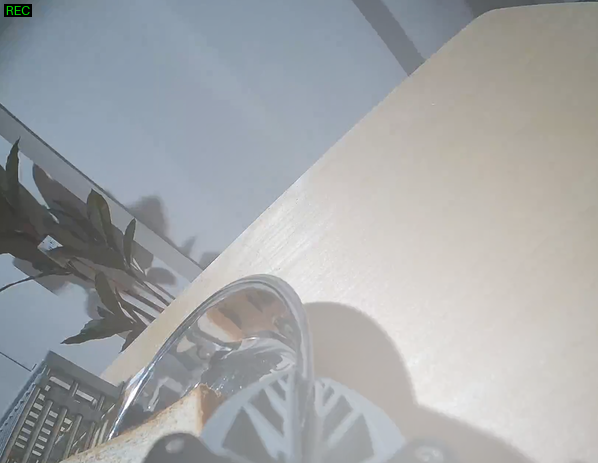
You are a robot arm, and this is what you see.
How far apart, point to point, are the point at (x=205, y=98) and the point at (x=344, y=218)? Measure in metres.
1.47 m
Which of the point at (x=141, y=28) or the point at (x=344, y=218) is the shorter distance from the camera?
The point at (x=344, y=218)
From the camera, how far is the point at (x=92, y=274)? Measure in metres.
1.49 m
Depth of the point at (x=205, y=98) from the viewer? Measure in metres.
1.55 m
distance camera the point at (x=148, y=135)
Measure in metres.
1.58 m
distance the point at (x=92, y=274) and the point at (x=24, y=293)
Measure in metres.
0.63 m
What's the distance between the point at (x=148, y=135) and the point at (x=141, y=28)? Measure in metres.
0.44 m
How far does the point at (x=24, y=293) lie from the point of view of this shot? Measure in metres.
1.74 m
